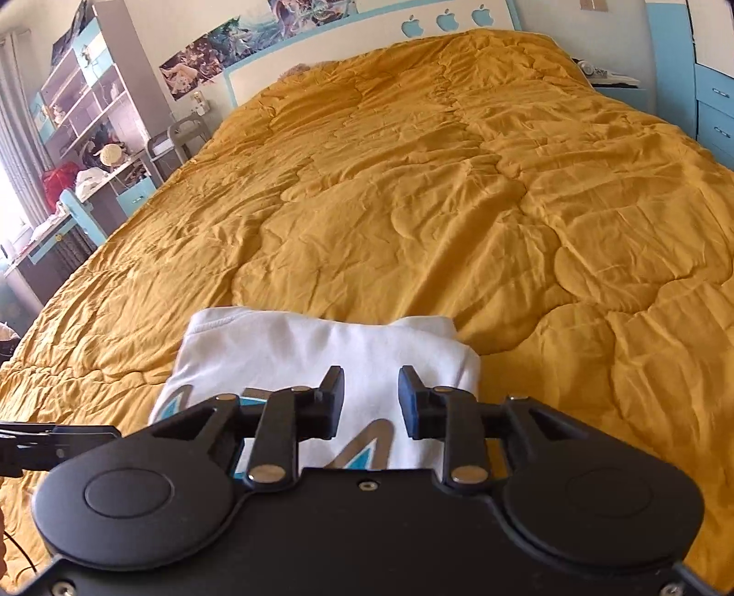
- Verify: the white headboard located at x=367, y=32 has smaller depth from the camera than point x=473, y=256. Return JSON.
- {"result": false}
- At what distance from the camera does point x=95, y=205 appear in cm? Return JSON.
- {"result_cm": 149.3}
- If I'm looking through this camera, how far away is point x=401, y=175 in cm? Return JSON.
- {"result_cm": 42.2}
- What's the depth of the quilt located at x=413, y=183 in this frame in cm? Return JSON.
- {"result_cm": 39.6}
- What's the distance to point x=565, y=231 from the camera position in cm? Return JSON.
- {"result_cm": 25.0}
